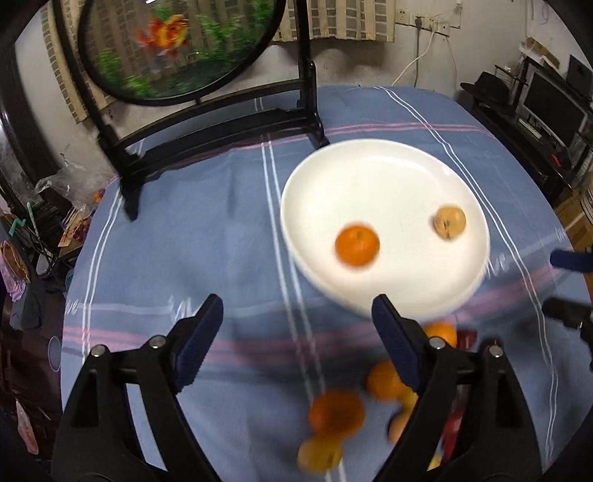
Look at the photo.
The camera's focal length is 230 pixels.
Q: Camera-to-point at x=184, y=349 range? Roughly is fine.
A: I'd say 7 centimetres.
Q: how far away is the point at x=402, y=304 from the camera in this shot
Roughly is fine.
A: 20 centimetres.
Q: What distance separates the point at x=485, y=285 from the camera? Roughly is fine.
A: Estimated at 20 centimetres.
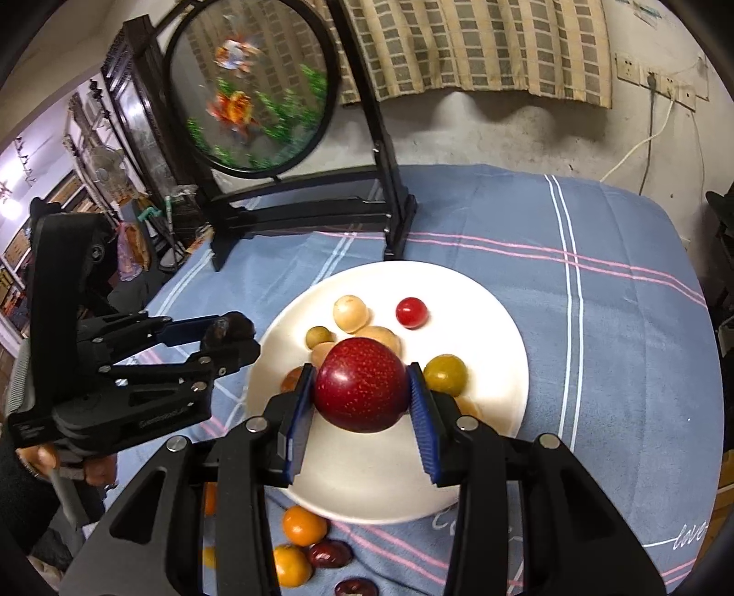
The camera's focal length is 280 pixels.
Q: Camera-to-point at x=574, y=128 range? Roughly is fine.
A: I'd say 56 centimetres.
Q: how far away is the point at x=488, y=355 from the camera in this shot
Roughly is fine.
A: 22 centimetres.
Q: What distance separates the point at x=428, y=390 from the camera? Roughly is fine.
A: Estimated at 10 centimetres.
